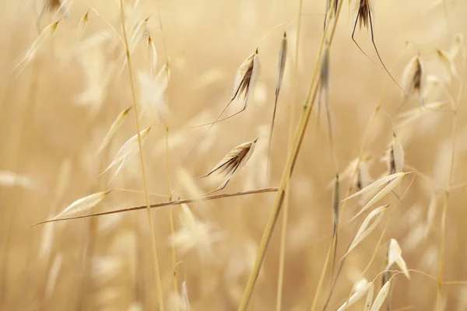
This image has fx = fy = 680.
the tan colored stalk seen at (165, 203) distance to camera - 10.9 in.
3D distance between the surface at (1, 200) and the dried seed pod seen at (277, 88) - 11.1 in.
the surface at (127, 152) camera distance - 12.7 in.
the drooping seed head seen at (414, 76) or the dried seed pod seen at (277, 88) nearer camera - The dried seed pod.
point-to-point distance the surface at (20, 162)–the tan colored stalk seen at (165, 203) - 9.7 in.
